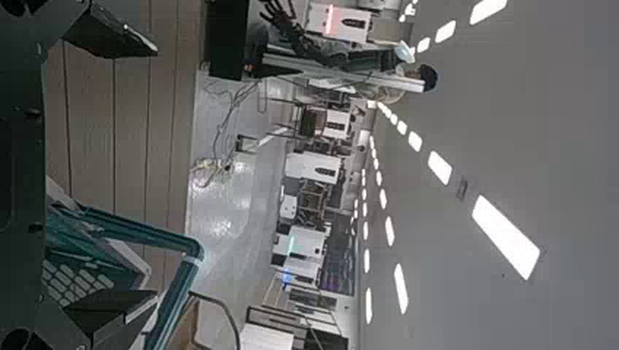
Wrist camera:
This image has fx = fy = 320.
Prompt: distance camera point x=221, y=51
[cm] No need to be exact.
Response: Approximately 213 cm

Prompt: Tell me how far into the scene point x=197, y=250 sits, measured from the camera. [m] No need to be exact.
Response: Approximately 0.27 m

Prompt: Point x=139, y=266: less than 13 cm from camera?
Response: No

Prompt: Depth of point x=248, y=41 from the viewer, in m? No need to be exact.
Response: Approximately 2.12 m

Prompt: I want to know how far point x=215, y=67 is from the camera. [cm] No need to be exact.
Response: Approximately 218 cm

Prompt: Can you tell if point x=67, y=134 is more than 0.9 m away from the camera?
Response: No

